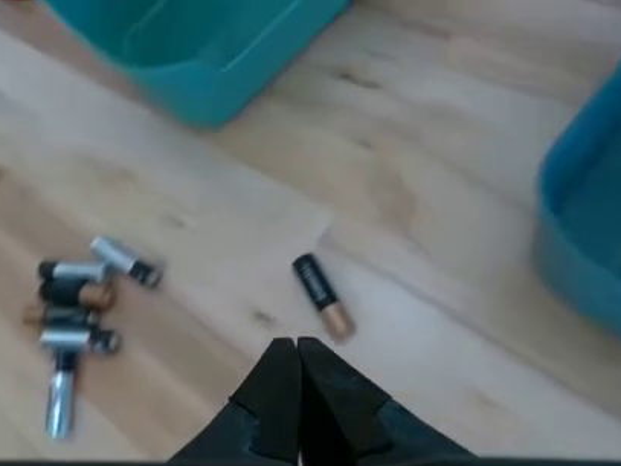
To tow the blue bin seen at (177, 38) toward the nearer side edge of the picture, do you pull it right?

no

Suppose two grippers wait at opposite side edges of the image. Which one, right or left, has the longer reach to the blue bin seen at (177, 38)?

right

